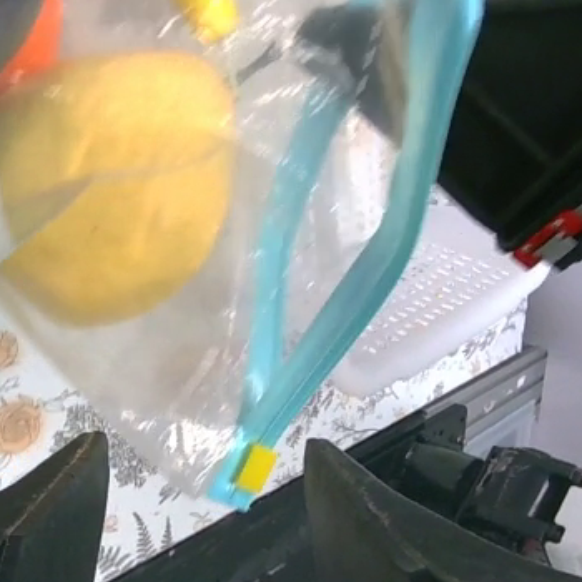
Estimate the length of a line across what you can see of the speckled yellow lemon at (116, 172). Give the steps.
Real size ~ 6.7 cm
Opposite edges: (105, 58), (130, 316)
Size in pixels = sqrt((130 - 105)**2 + (316 - 58)**2) = 259 px
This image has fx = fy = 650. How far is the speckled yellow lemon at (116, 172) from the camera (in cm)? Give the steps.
Depth = focal length * real size / size in pixels = 650 * 6.7 / 259 = 16.8 cm
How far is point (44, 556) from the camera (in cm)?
9.6
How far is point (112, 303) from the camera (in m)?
0.180
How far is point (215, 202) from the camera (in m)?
0.181
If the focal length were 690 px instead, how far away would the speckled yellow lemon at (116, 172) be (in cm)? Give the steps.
Depth = focal length * real size / size in pixels = 690 * 6.7 / 259 = 17.8 cm
